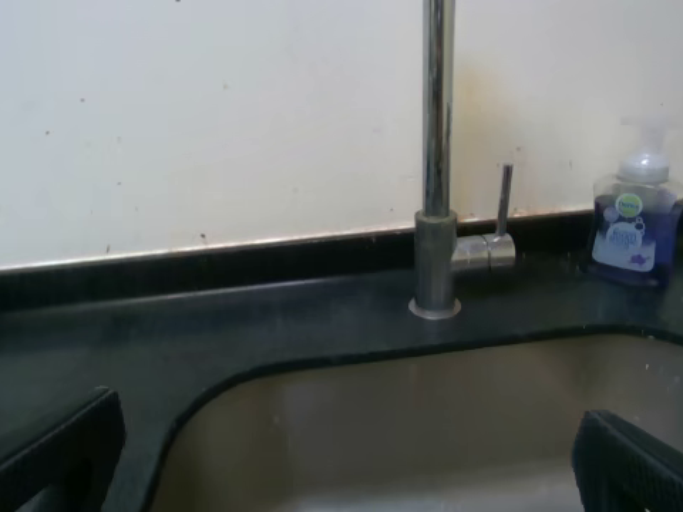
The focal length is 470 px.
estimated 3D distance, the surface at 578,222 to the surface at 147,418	0.547 m
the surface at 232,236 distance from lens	0.580 m
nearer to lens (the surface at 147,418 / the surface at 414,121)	the surface at 147,418
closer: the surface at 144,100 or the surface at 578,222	the surface at 144,100
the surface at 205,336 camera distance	0.479 m
